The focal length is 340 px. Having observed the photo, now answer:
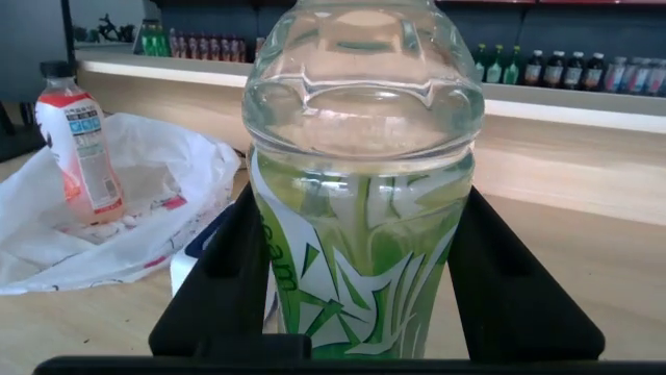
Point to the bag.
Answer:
[156,208]

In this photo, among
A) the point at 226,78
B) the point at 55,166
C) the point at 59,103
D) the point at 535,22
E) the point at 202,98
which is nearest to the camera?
the point at 59,103

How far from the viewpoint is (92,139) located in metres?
0.428

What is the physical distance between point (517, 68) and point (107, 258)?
184.2cm

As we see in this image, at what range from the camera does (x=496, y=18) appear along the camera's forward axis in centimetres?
174.1

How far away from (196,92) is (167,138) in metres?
0.195

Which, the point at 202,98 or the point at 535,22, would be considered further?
the point at 535,22

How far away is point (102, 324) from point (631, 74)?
6.739 feet

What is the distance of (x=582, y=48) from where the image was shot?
1672 millimetres

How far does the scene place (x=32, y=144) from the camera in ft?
2.360

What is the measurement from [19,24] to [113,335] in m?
0.661

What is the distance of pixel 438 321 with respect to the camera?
34.6cm

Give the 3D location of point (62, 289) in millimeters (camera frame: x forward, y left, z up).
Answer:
(340, 267, -101)

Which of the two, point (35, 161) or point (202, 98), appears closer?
point (35, 161)

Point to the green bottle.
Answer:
[363, 135]

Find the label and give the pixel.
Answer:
(363, 292)

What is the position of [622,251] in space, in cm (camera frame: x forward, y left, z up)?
(45.2, -39.0, -8.5)

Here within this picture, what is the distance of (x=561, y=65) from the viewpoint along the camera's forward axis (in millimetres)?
1583

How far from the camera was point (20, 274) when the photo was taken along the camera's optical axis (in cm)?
36.8

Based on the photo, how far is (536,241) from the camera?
0.467 m
